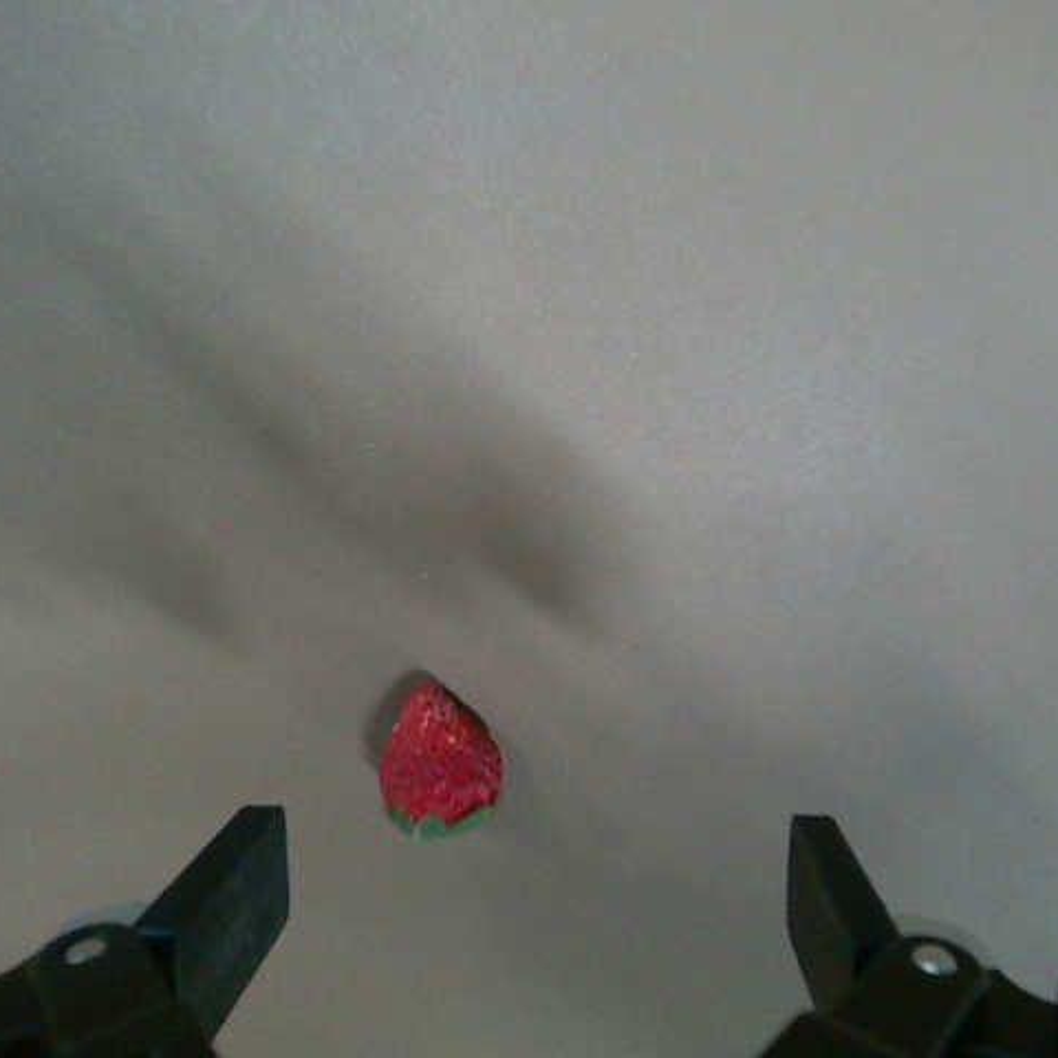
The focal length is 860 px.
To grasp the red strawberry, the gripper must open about 3 centimeters.
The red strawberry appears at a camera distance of 21 centimeters.
